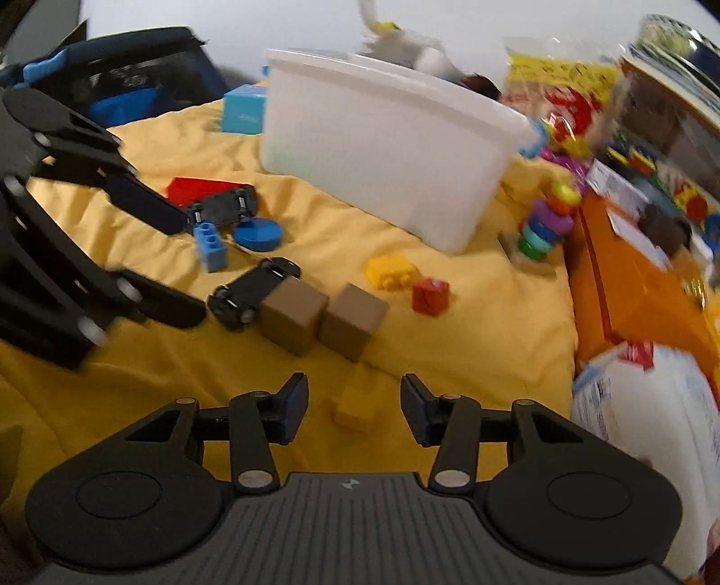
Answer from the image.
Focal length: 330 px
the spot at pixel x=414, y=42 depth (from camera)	21.2 in
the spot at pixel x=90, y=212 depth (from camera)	8.6 in
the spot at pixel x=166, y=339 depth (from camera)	6.6 in
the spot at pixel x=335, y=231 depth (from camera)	11.0 in
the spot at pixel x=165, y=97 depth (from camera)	23.4 in
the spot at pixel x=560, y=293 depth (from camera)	11.5 in
